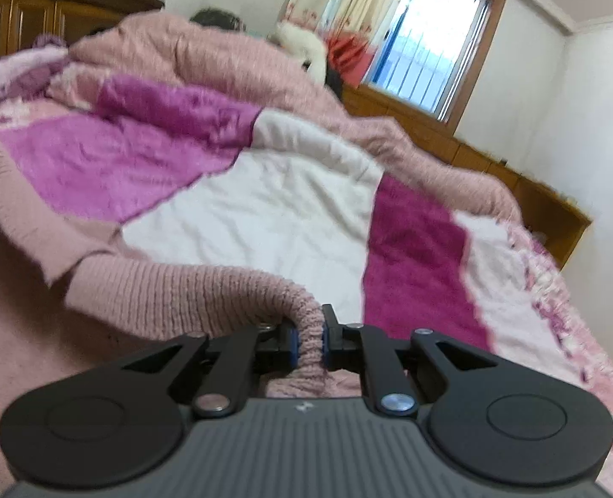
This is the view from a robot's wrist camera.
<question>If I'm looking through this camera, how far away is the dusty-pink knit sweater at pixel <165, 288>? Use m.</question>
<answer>0.127 m from the camera.</answer>
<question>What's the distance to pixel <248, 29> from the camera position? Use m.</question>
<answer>Around 2.180 m.</answer>
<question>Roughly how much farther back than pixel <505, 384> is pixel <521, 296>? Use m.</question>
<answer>By about 0.450 m.</answer>
